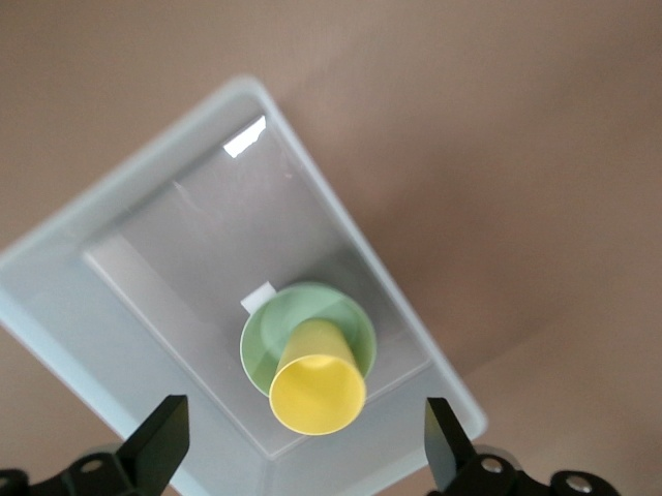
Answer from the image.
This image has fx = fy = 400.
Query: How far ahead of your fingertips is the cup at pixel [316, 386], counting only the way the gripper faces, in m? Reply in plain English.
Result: The approach depth from the fingertips to the cup at pixel [316, 386] is about 0.177 m.
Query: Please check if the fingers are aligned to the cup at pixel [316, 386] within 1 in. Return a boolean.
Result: False
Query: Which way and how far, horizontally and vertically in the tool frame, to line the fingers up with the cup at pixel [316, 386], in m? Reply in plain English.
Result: In the gripper's own frame, pointing the fingers straight at the cup at pixel [316, 386] calls for a shift of 0.006 m left and 0.070 m down.
